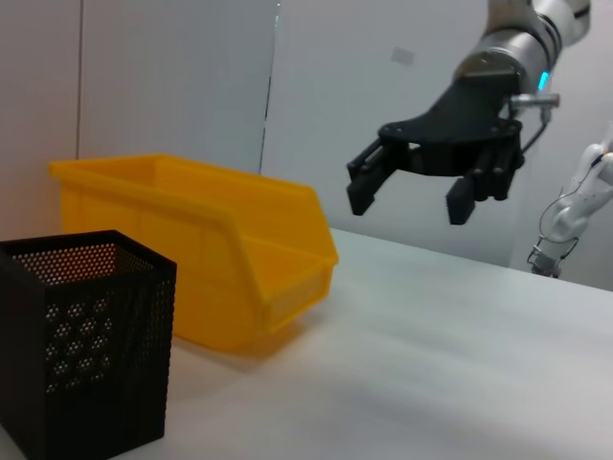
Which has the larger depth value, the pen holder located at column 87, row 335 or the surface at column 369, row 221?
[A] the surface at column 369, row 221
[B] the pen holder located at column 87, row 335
[A] the surface at column 369, row 221
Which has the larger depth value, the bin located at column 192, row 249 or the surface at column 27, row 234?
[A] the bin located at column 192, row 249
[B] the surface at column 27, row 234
[B] the surface at column 27, row 234
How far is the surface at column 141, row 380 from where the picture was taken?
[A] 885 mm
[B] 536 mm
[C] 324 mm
[C] 324 mm
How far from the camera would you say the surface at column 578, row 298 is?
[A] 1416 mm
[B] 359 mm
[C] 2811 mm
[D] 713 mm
[D] 713 mm
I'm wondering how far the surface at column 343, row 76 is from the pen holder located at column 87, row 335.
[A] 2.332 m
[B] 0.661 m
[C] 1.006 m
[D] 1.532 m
[B] 0.661 m
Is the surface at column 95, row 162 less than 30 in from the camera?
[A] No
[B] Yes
[B] Yes
